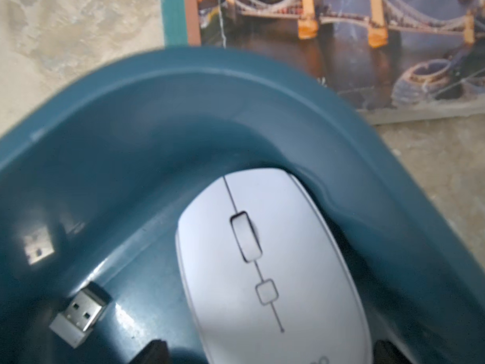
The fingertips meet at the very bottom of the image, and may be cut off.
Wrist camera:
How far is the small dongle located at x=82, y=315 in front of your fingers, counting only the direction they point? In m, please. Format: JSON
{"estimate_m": 0.021}

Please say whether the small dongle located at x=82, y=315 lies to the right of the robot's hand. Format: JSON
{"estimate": false}

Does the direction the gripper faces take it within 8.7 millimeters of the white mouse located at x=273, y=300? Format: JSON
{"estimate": false}

